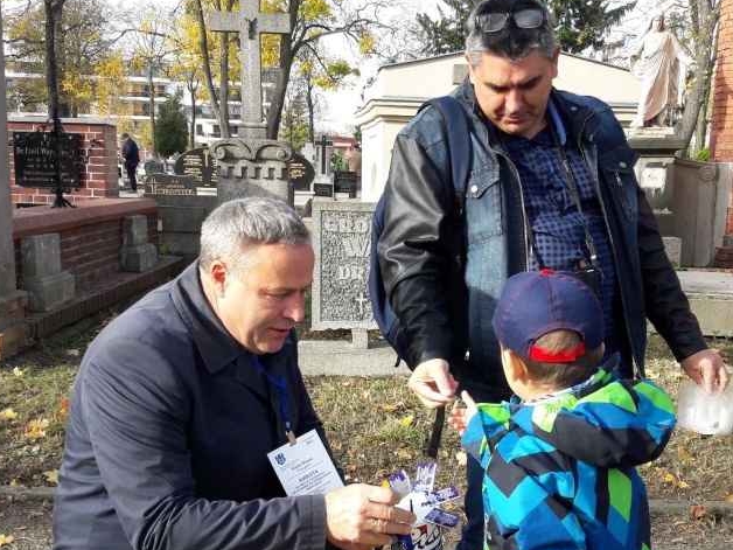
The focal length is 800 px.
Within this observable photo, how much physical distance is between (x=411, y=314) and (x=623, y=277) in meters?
0.62

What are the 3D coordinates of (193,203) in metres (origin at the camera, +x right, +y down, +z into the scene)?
(-2.51, -1.03, 11.77)

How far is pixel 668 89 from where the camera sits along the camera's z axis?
10551 mm

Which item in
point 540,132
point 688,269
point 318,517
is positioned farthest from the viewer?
point 688,269

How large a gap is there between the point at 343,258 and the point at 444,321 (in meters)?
3.63

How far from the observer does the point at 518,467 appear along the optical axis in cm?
169

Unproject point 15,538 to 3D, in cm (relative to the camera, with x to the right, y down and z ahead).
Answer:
(-145, 109, 337)

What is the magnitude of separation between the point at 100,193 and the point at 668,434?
9.18m

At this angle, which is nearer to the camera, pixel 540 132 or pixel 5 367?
pixel 540 132

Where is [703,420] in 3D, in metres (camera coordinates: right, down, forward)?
(0.99, 0.43, 2.32)

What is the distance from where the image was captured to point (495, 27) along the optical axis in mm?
2125

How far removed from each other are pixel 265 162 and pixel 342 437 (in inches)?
246

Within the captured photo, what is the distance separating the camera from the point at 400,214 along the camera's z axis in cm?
227

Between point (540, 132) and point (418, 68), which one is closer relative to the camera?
point (540, 132)

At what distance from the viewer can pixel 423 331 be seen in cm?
218

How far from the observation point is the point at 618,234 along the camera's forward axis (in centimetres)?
227

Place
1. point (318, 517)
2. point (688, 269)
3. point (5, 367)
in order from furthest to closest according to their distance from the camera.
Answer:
point (688, 269) → point (5, 367) → point (318, 517)

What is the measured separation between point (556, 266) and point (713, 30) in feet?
90.0

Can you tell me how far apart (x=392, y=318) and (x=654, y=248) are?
2.78 feet

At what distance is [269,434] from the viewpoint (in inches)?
77.5

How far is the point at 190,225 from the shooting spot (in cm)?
1123

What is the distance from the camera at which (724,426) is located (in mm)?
2279
